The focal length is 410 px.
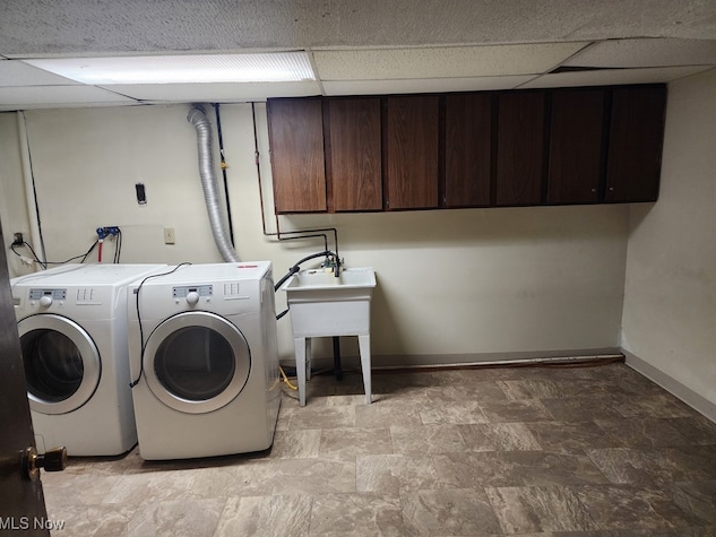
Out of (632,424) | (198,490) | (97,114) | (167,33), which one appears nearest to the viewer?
(167,33)

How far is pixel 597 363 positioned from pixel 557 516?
1.79 m

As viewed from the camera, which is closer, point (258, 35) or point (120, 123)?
point (258, 35)

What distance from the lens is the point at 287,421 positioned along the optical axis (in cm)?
257

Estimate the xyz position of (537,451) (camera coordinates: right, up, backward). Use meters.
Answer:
(0.95, -0.97, -2.18)

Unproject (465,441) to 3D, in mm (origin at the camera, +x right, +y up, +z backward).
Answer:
(601, -968, -2295)

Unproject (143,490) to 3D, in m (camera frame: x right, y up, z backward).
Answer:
(-1.06, -1.09, -2.02)

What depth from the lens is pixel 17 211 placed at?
2923mm

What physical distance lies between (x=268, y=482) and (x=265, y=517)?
0.22 m

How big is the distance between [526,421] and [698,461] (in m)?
0.81

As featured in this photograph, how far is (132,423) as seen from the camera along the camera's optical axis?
2.32 metres

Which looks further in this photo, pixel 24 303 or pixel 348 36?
pixel 24 303

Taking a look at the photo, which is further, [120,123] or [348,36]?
[120,123]

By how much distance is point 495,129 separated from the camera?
2.71m

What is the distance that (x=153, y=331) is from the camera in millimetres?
2051

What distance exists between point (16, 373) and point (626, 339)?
145 inches

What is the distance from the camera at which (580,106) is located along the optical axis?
267 cm

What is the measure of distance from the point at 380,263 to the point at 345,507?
1.68 meters

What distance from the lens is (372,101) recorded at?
2645mm

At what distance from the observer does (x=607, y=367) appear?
314cm

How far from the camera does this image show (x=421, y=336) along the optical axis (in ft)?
10.5

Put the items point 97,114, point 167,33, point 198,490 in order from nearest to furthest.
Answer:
point 167,33, point 198,490, point 97,114

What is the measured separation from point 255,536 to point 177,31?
1982mm
